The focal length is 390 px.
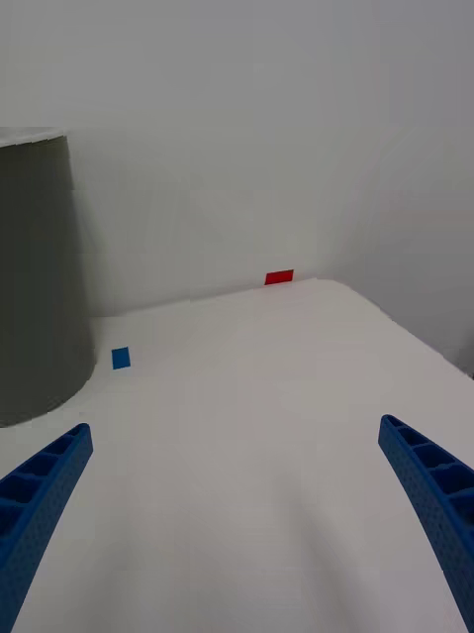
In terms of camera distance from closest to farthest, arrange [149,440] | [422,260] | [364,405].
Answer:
[149,440] < [364,405] < [422,260]

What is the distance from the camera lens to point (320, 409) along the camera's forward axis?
357mm

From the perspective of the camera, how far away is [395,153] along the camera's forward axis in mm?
522

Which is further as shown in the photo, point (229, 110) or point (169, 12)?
point (229, 110)

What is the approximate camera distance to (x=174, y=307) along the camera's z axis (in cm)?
52.1

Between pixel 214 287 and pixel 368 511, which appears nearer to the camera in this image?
pixel 368 511

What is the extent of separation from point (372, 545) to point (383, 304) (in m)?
0.48

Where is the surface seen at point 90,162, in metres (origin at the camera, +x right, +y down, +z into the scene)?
(-0.156, -0.163, 0.410)

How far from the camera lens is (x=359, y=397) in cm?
37.1

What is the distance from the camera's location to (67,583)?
0.762ft

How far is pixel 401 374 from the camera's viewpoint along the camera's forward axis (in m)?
0.40

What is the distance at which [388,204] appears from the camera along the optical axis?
0.56 meters

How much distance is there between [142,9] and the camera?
35.5cm

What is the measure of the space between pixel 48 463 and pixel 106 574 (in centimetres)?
15.7

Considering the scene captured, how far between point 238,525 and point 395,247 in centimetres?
49.1

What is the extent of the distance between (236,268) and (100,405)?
267 mm

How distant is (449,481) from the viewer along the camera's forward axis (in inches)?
4.49

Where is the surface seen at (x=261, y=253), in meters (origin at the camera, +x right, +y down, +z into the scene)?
(0.035, -0.088, 0.544)

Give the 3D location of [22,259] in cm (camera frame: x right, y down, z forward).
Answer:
(-15.8, -4.2, 28.3)

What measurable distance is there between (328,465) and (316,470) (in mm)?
11

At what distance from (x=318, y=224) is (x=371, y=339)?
18.8cm

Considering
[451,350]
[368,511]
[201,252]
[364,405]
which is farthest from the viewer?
[451,350]
